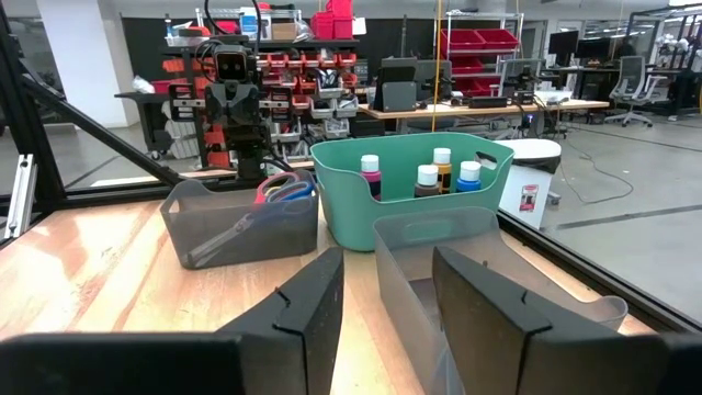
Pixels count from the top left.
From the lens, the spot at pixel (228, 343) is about 3.4 cm away.
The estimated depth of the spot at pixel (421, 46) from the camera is 487.8 cm.
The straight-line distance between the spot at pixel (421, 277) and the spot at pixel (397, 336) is 10.2 cm.
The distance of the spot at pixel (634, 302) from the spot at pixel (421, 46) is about 509.7 cm.
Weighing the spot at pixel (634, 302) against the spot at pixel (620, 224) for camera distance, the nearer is the spot at pixel (634, 302).
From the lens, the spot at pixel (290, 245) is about 46.3 cm away.
